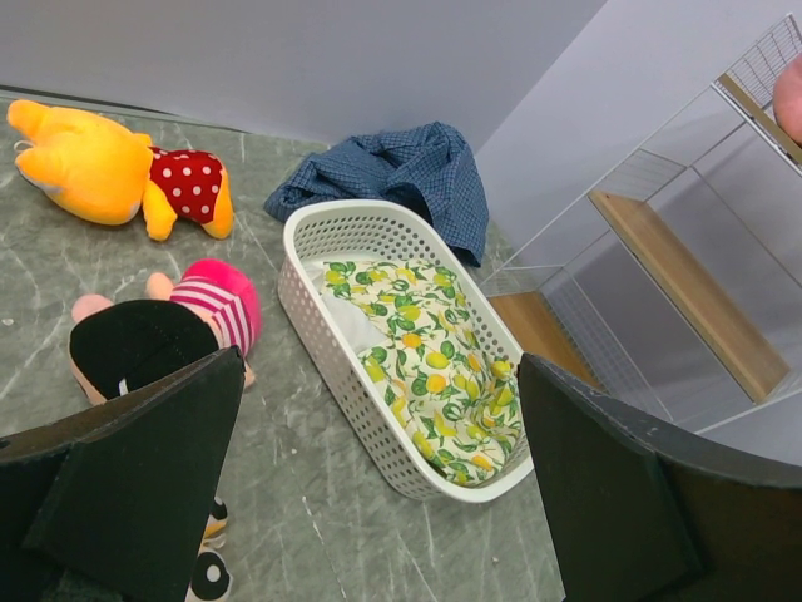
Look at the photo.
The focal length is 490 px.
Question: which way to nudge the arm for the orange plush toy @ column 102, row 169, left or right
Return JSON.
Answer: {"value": "left"}

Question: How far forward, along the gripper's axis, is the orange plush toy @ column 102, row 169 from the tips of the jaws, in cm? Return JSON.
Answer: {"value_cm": 28.2}

